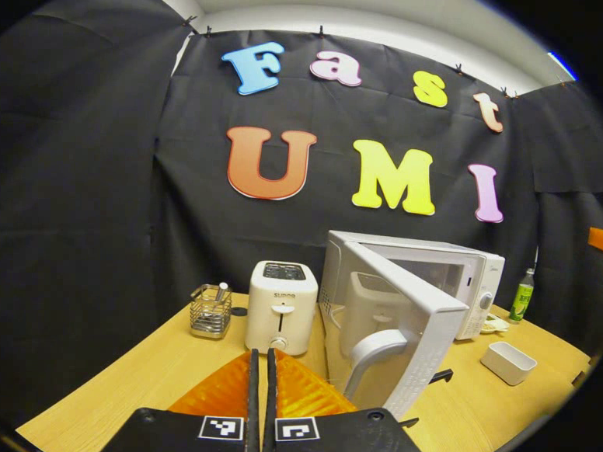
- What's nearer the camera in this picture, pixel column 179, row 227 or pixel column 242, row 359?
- Pixel column 242, row 359
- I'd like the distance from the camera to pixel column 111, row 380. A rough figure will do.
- 199 millimetres
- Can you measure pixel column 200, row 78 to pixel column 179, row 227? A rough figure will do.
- 688 millimetres
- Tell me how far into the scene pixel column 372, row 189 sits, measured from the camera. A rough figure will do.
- 858 millimetres
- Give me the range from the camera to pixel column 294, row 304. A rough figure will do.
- 384 millimetres
